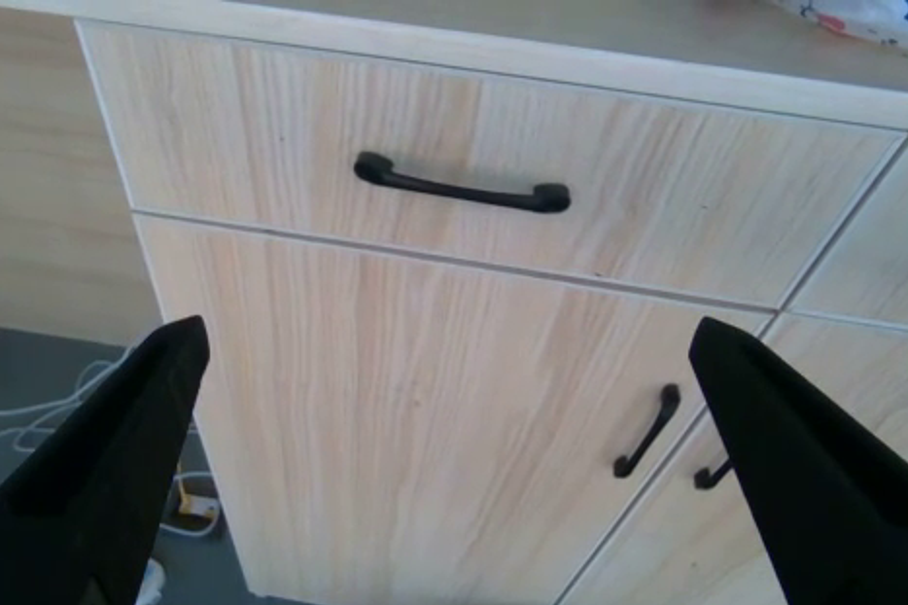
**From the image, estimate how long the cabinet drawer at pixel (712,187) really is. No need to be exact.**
around 44 cm

